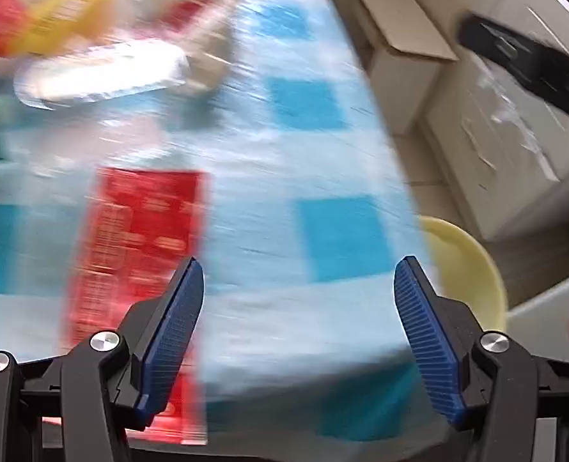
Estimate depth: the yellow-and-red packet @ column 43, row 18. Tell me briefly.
213mm.

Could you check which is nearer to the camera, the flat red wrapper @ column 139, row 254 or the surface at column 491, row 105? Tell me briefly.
Closer: the flat red wrapper @ column 139, row 254

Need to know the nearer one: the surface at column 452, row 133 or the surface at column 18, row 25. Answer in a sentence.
The surface at column 18, row 25 is closer to the camera.

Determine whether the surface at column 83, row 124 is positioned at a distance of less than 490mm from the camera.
Yes

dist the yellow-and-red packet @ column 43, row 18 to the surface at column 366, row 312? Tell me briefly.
Looks like 291mm.

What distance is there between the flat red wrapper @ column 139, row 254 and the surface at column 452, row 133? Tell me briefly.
Close to 761mm.

